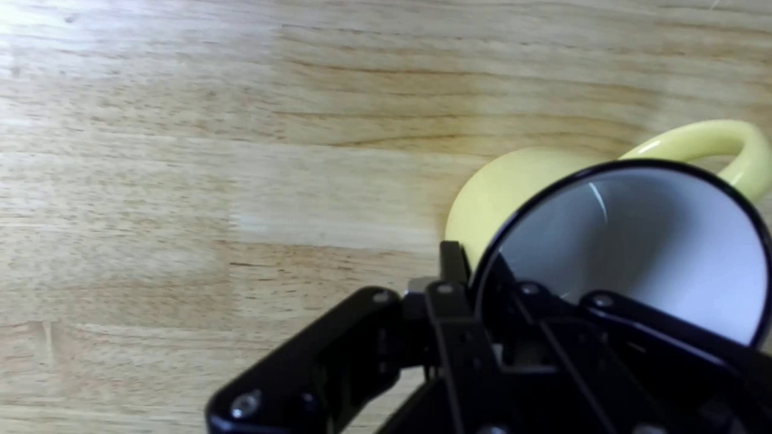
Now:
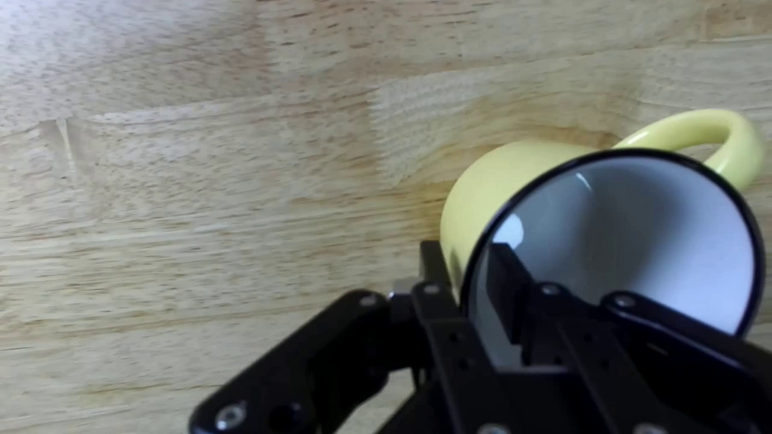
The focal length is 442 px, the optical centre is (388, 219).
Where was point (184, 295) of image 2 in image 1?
out of view
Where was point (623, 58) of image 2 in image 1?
hidden
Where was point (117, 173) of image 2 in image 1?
[87, 368]
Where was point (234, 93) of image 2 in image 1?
[198, 326]
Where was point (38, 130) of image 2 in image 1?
[24, 327]
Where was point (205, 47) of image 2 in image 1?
[179, 290]
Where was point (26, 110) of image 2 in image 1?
[16, 311]
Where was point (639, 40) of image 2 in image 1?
hidden
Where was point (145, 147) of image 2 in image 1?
[114, 353]
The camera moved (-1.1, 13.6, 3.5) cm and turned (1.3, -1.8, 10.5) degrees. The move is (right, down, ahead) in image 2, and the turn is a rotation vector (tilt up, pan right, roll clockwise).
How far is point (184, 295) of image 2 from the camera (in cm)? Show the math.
Same point in image 1: out of view, so can't triangulate
Estimated depth: about 22.7 cm
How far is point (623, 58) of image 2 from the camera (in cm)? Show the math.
Same point in image 1: hidden, so can't triangulate
Estimated depth: about 20.3 cm
